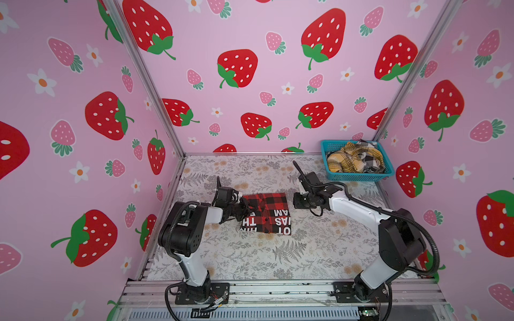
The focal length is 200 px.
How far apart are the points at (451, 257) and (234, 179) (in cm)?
95.7
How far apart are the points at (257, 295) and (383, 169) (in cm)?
89.1
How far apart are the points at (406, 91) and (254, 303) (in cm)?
114.2
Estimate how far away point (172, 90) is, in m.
0.955
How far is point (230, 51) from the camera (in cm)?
83.8
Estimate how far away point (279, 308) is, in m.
0.727
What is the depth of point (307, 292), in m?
0.765
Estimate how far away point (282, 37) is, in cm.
79.4
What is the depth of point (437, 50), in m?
0.781
